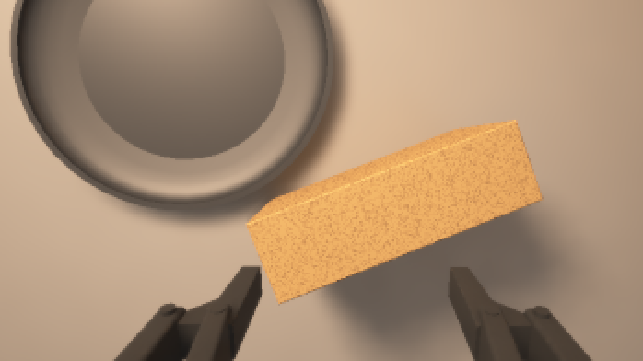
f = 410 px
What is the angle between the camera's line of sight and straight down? 4 deg
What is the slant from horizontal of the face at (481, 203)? 0 deg
